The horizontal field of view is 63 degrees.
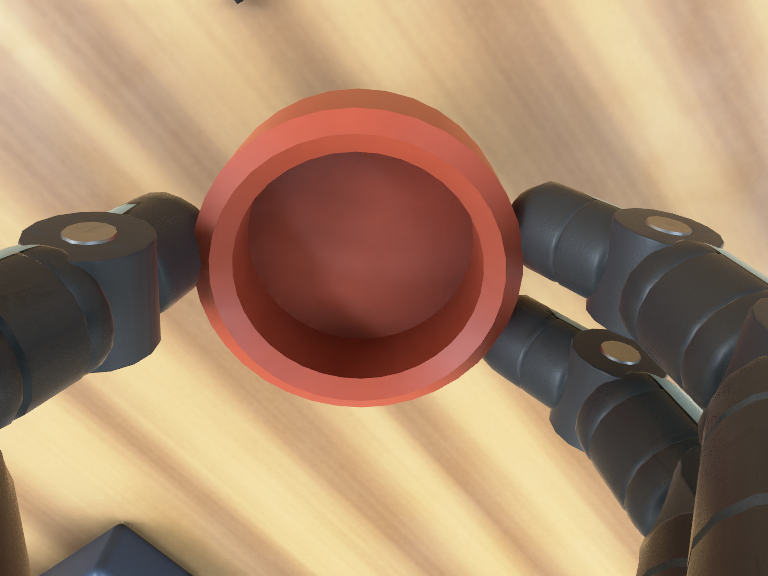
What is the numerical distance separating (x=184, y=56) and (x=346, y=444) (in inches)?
6.06

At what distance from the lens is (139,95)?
0.191 meters

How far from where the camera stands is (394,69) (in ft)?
0.613

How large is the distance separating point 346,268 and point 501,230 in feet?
0.151

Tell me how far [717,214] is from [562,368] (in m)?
0.105

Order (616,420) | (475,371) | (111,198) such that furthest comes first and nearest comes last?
(475,371)
(111,198)
(616,420)

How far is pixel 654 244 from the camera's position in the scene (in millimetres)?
117

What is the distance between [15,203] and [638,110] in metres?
0.202

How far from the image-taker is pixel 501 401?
242 millimetres

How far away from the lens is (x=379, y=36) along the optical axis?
0.183 metres

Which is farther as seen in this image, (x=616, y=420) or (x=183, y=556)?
(x=183, y=556)

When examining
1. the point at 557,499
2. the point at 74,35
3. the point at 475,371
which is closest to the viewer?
the point at 74,35

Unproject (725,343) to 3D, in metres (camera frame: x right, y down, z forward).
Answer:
(0.052, 0.009, 0.096)

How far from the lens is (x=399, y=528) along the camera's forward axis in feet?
0.896

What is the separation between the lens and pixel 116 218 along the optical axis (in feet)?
0.420

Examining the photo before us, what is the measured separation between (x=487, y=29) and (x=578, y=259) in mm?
87

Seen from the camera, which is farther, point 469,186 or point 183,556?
point 183,556

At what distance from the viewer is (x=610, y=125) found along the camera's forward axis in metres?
0.194

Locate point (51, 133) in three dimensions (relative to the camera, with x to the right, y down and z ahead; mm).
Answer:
(-104, -49, 197)

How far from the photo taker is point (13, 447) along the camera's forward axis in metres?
0.255

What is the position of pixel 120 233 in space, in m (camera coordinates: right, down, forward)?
(-0.051, -0.011, 0.122)

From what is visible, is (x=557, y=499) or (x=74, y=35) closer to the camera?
(x=74, y=35)

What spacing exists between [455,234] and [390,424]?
111mm
